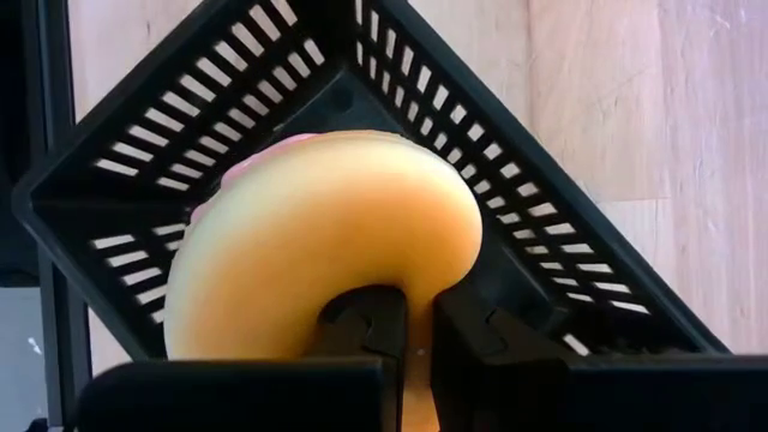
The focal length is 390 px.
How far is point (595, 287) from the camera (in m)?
0.116
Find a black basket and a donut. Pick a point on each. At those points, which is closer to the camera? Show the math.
Black basket: at (268, 71), depth ≈ 12.9 cm
Donut: at (342, 214), depth ≈ 7.9 cm
Compare the depths: 7.9 < 12.9
Answer: donut
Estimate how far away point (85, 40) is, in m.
0.168
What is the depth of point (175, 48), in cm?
10.3
